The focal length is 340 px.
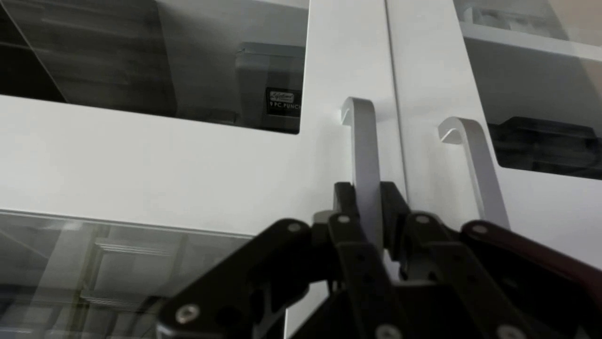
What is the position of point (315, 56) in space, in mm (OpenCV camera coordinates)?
(9, -82, 250)

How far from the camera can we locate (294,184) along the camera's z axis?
19.6 cm

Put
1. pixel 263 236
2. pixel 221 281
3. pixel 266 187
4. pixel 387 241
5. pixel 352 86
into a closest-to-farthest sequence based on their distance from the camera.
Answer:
pixel 221 281 < pixel 263 236 < pixel 387 241 < pixel 266 187 < pixel 352 86

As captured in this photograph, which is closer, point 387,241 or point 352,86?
point 387,241

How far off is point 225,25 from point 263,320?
1.170 feet

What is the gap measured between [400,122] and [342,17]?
0.10 meters

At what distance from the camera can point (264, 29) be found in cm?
38.6

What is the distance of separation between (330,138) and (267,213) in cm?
6.4

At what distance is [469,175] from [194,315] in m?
0.19

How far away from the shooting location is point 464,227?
124 millimetres

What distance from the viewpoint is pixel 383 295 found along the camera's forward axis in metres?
0.08

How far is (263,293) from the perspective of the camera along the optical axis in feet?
0.33

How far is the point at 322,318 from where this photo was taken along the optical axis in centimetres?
8.4

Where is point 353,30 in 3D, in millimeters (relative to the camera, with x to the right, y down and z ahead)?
(39, -109, 267)

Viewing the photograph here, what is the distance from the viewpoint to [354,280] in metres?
0.09

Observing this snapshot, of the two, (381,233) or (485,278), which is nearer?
(485,278)

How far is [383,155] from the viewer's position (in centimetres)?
21.3

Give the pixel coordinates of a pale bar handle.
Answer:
[364, 146]
